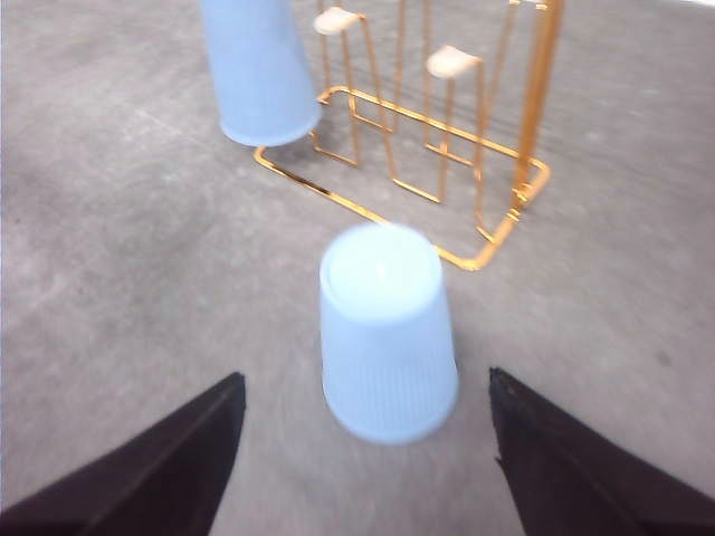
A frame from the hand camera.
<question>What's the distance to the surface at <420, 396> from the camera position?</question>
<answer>Approximately 264 millimetres</answer>
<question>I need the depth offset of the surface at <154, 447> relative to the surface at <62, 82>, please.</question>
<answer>Approximately -464 millimetres</answer>
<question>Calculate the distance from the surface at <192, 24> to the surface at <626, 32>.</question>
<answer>Approximately 489 millimetres</answer>
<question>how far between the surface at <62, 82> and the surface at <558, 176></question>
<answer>Approximately 522 millimetres</answer>
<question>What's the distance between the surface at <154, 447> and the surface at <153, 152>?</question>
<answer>Approximately 434 millimetres</answer>
